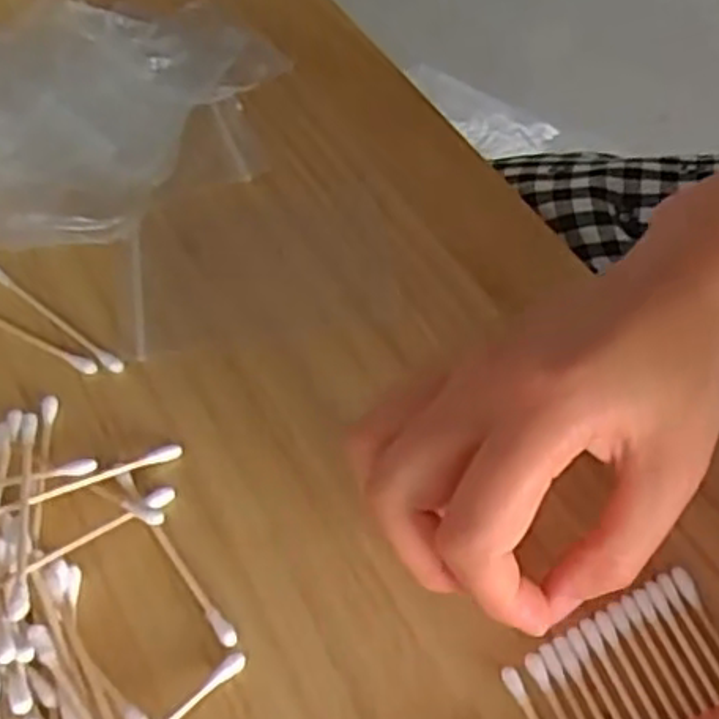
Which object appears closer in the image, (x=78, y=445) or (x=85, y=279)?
(x=78, y=445)

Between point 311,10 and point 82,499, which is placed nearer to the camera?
point 82,499

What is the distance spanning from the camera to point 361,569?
0.908ft

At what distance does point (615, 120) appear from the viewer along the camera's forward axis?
4.959 ft

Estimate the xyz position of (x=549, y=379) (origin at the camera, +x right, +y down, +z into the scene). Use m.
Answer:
(0.049, 0.005, 0.223)

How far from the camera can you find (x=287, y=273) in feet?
1.130

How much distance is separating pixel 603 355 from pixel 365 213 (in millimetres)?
160

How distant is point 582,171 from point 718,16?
1.158 metres

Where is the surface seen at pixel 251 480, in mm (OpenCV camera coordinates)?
(-34, 39, 297)

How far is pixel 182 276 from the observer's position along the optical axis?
0.345 metres

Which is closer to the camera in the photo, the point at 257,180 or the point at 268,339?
the point at 268,339

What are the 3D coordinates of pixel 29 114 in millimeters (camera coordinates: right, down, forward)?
(-134, -102, 386)

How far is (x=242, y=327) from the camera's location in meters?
0.332

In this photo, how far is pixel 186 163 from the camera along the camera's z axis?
0.373 m

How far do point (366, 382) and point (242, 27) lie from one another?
0.217 m

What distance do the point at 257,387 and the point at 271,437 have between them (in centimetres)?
2.1

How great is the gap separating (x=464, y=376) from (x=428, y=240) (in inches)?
4.61

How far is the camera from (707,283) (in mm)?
246

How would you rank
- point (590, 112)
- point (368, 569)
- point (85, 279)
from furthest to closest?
point (590, 112)
point (85, 279)
point (368, 569)

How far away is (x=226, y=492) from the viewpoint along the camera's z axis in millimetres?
296

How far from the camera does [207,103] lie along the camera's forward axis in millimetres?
392

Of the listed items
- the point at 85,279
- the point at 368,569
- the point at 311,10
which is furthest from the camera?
the point at 311,10

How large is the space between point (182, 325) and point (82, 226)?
0.192 ft
